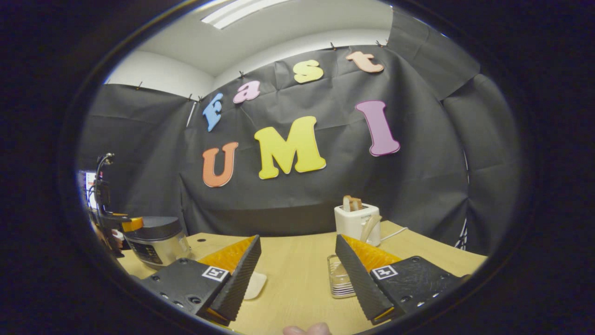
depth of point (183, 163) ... 111.4 centimeters
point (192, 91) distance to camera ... 131.4 centimeters
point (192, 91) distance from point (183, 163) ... 120.2 centimeters
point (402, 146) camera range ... 58.2 centimeters
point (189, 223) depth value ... 104.1 centimeters
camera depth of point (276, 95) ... 83.1 centimeters
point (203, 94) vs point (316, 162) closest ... Point (316, 162)
